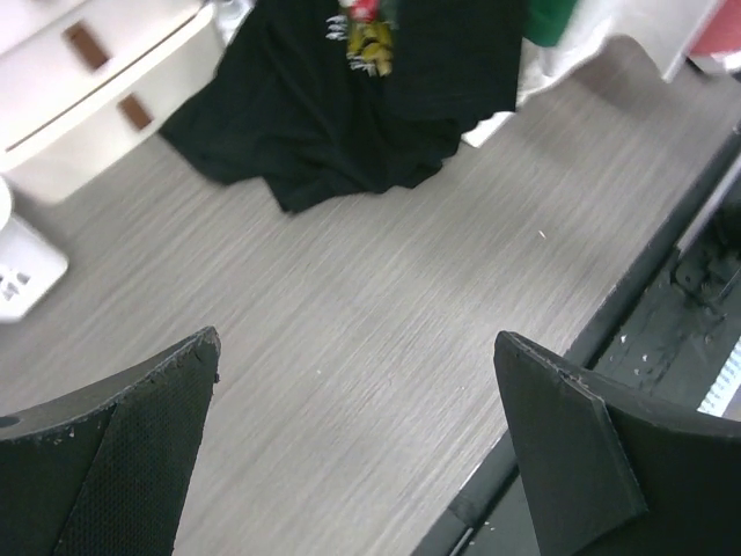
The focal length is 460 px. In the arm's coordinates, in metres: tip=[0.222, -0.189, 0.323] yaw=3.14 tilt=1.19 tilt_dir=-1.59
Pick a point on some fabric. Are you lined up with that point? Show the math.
Fabric: at (305, 115)
Where the gripper would land if lowered straight down: (351, 395)
Offset right in the picture ≈ -0.052 m
Offset up in the picture ≈ 0.287 m
Picture right, in the arm's axes = (cos(yaw), sin(yaw)) = (cos(3.14), sin(3.14)) = (-1.000, 0.002)
Picture up, in the arm's axes = (-sin(yaw), cos(yaw)) = (-0.002, -1.000)
Move = offset right × picture right + offset up × picture up = -0.052 × (-1.000, 0.002) + 0.287 × (-0.002, -1.000) = (0.051, -0.287) m
Target = tip + move = (0.222, -0.189) + (0.051, -0.287) = (0.273, -0.476) m
Distance to move = √(0.051² + (-0.287)²) = 0.291 m
Lined up (within 0.02 m)? 0.291 ≥ 0.02, so no
